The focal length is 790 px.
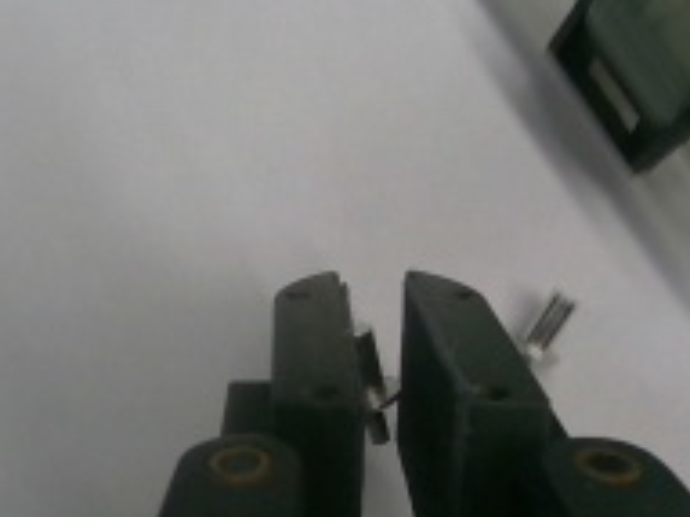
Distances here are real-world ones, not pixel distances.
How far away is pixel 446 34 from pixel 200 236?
2.24 inches

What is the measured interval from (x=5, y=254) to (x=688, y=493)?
0.375ft

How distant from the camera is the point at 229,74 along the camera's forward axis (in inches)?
5.63

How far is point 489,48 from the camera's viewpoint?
143mm

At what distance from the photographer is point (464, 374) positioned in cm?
8.1

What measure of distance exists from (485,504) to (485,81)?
0.282 feet

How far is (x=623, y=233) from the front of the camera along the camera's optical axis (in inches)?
5.34

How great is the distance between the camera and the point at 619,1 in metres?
0.113

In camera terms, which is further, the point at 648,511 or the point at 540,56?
the point at 540,56

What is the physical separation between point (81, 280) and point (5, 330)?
0.052 ft

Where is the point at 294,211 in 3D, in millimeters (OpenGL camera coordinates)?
(-9, 8, -137)

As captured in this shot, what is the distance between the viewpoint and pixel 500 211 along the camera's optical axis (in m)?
0.137

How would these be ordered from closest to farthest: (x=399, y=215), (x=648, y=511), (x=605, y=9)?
(x=648, y=511), (x=605, y=9), (x=399, y=215)

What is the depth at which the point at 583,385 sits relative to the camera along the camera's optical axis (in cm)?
13.0

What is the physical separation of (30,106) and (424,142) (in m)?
0.072

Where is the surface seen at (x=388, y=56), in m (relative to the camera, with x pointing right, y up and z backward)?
(0.007, 0.036, -0.143)

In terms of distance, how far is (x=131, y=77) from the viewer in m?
0.143

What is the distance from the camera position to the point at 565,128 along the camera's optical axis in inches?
5.50

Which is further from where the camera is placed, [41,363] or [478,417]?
[41,363]

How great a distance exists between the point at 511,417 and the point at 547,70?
0.276 ft

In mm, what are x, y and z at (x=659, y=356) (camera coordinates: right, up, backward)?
(51, -16, -131)

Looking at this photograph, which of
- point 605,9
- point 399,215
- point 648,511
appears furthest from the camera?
point 399,215
